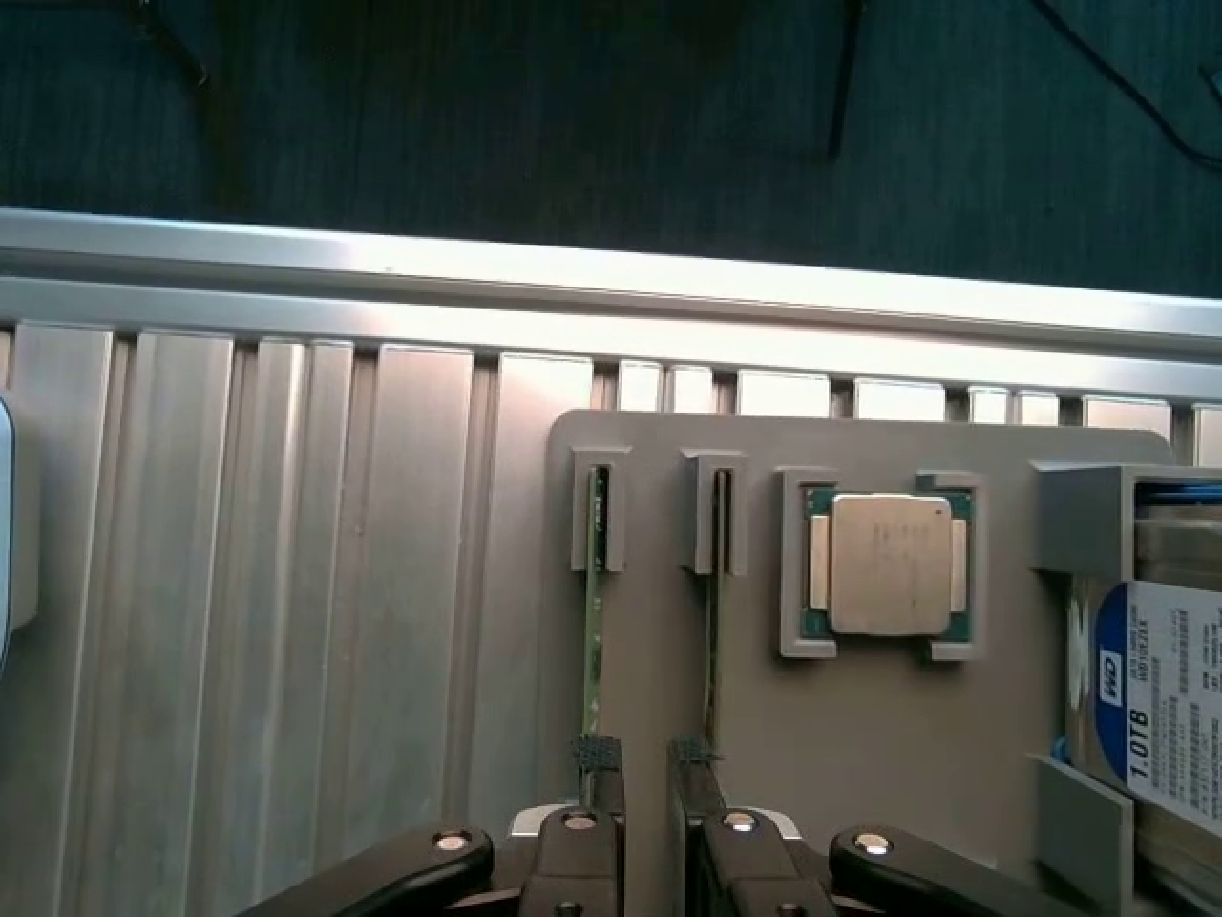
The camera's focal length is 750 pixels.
To move the square silver-lidded chip at (892, 562) onto the spot where the blue-and-white label at (1156, 679) is, which way and how far in camera left/right, up/down and forward/back?
A. 6.1 centimetres to the left, then 2.8 centimetres up, then 2.9 centimetres back B. 6.1 centimetres to the right, then 2.8 centimetres up, then 2.9 centimetres back C. 6.1 centimetres to the left, then 2.8 centimetres down, then 2.9 centimetres back D. 6.1 centimetres to the right, then 2.8 centimetres down, then 2.9 centimetres back
Answer: D.
Is the square silver-lidded chip wider than 5.7 centimetres in width?
A. Yes B. No
Answer: B.
